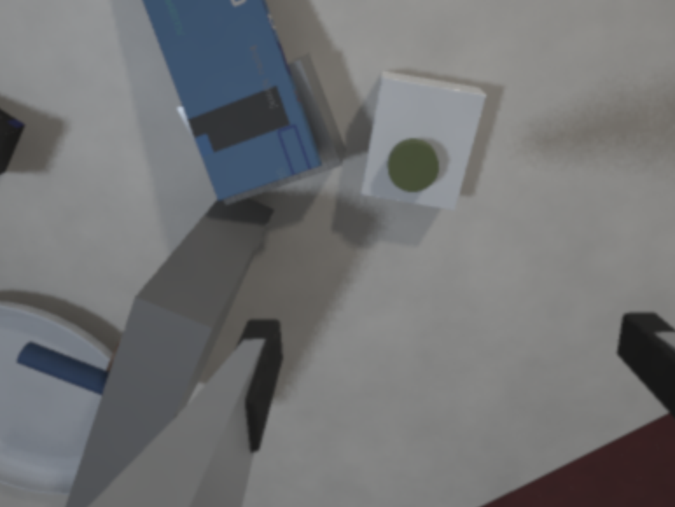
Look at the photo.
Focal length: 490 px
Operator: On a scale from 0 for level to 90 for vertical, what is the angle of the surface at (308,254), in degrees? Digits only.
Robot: 0
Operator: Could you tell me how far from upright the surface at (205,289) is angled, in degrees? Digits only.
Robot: 0
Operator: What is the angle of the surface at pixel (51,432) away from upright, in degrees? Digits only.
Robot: 90
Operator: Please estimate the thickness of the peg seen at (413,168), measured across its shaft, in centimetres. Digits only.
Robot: 3.0
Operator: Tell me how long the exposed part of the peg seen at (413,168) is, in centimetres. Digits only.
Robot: 1.2
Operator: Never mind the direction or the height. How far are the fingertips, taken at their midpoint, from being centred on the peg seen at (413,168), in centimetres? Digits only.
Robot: 0.3
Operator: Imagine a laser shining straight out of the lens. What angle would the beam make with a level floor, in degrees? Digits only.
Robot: 61
